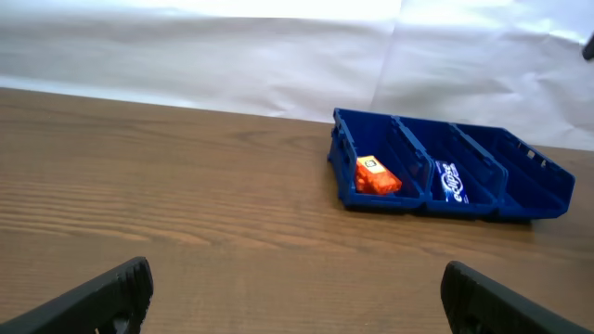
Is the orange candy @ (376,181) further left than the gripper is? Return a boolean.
false
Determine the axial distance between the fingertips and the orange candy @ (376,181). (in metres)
0.27
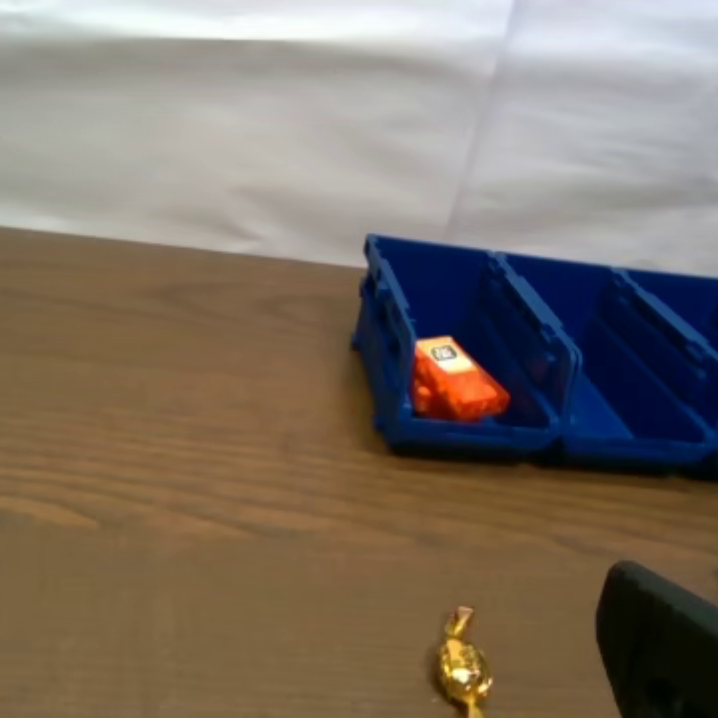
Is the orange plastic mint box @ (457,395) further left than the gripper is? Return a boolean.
false
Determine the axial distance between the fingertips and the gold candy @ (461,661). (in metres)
0.12
